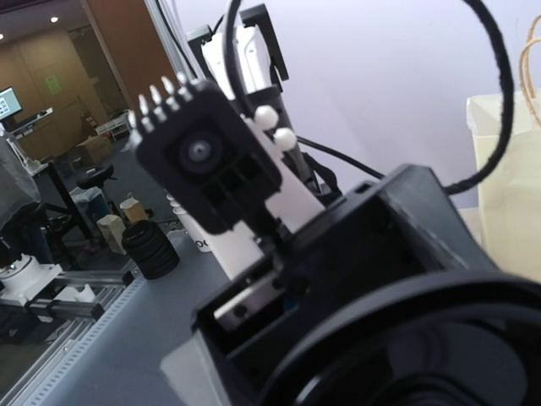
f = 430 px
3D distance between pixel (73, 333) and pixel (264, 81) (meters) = 0.703
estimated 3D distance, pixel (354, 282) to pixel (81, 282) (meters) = 0.947
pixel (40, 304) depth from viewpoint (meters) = 0.937
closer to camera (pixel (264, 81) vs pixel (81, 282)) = pixel (264, 81)
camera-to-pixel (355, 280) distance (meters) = 0.166
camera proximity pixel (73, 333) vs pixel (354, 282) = pixel (354, 282)
